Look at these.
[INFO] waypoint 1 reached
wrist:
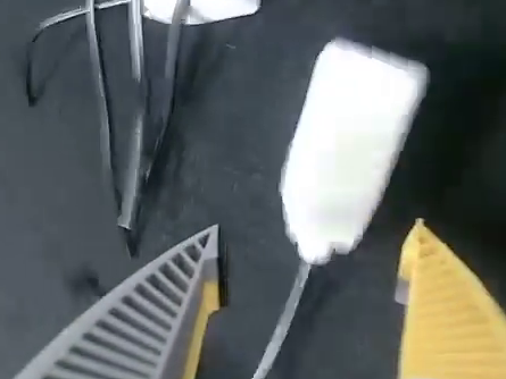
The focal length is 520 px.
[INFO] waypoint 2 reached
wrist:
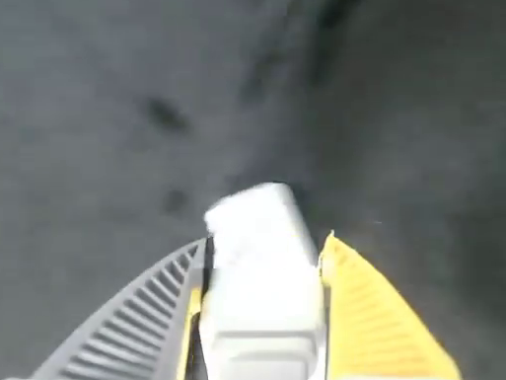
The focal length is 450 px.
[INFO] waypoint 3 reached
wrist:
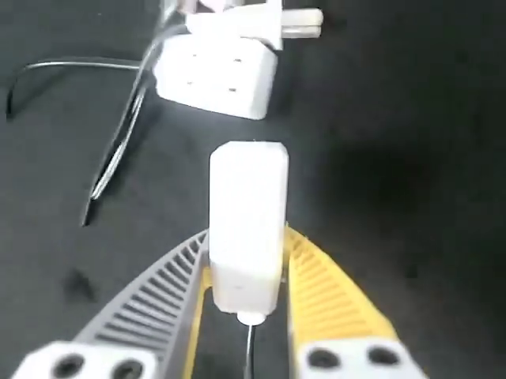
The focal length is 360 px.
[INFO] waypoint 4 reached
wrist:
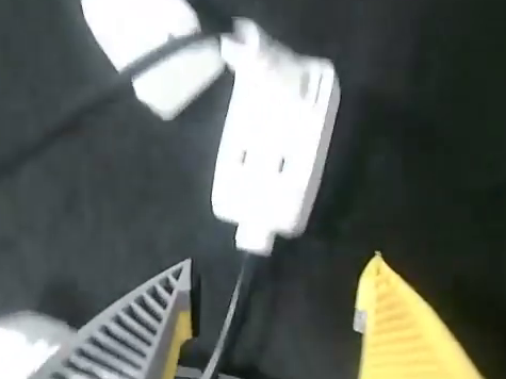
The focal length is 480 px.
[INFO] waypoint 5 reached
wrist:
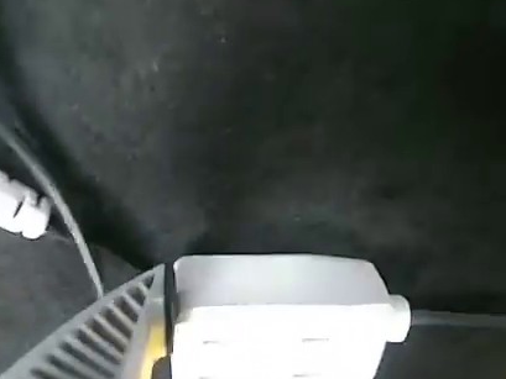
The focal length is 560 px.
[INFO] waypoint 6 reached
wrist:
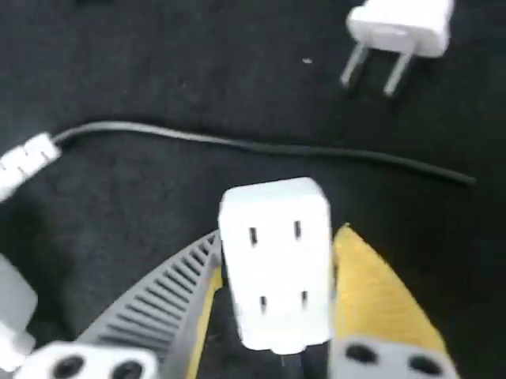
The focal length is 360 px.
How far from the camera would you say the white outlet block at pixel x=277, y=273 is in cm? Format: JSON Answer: {"answer_cm": 10.1}
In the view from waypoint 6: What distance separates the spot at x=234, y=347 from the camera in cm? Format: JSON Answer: {"answer_cm": 13.0}
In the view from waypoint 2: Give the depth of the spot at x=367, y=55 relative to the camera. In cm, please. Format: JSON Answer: {"answer_cm": 17.4}
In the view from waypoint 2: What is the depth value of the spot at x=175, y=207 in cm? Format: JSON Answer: {"answer_cm": 21.4}
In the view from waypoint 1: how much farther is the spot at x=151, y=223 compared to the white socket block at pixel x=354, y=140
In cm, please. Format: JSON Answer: {"answer_cm": 9.7}
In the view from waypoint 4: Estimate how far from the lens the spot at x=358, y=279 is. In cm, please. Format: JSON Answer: {"answer_cm": 15.2}
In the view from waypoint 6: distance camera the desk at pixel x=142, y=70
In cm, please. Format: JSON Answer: {"answer_cm": 10.5}
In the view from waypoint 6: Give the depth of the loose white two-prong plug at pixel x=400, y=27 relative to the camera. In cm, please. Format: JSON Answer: {"answer_cm": 9.1}
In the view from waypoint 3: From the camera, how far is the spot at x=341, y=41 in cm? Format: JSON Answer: {"answer_cm": 15.0}
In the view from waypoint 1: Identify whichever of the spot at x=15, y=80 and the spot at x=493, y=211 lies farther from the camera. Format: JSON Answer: {"answer": "spot at x=15, y=80"}
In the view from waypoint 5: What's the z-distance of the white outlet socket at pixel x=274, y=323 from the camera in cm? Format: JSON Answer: {"answer_cm": 12.3}
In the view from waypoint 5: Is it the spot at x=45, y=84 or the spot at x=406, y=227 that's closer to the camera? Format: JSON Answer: {"answer": "spot at x=45, y=84"}
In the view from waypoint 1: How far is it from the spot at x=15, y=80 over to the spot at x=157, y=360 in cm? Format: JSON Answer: {"answer_cm": 26.4}
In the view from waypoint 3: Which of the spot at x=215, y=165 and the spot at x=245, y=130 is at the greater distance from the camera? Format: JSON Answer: {"answer": "spot at x=245, y=130"}
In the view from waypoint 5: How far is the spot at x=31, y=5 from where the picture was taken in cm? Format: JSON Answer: {"answer_cm": 10.3}
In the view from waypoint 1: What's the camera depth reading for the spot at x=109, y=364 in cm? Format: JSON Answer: {"answer_cm": 8.6}
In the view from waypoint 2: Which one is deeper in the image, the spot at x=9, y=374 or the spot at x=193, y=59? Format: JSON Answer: {"answer": "spot at x=9, y=374"}
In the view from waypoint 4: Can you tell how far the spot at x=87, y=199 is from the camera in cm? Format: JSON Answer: {"answer_cm": 17.7}
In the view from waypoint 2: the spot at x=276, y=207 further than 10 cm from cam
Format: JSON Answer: {"answer": true}
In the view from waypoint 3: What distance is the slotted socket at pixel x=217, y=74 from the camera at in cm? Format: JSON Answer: {"answer_cm": 15.0}
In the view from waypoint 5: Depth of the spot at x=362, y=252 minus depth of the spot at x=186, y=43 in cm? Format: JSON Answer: {"answer_cm": 3.4}
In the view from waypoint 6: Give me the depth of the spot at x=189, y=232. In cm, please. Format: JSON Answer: {"answer_cm": 11.8}
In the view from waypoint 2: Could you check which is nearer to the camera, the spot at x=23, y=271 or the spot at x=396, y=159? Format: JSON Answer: {"answer": "spot at x=396, y=159"}
